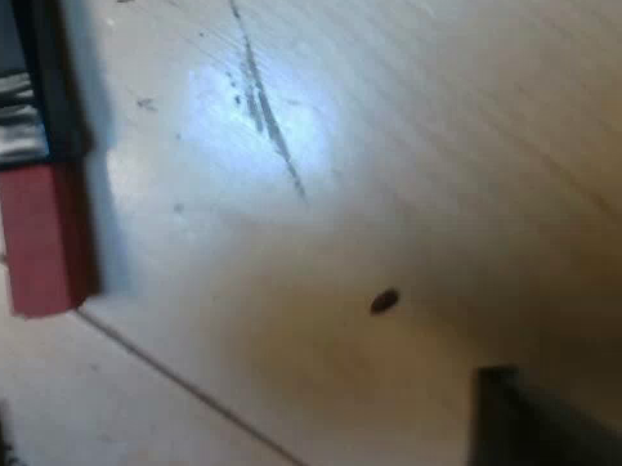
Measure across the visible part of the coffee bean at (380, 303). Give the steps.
Actual size ≈ 1.1 cm
Edges: (369, 310), (400, 293)
Size in pixels = √((400 - 369)² + (310 - 293)²) = 35 px
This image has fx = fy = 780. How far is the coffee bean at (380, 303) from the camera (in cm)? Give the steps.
Depth = focal length × actual size / size in pixels = 780 × 1.1 / 35 = 24.5 cm
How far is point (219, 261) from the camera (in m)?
0.261
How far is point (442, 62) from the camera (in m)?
0.238
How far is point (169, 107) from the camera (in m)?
0.254
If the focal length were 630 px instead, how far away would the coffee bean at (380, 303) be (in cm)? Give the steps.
Depth = focal length × actual size / size in pixels = 630 × 1.1 / 35 = 19.8 cm
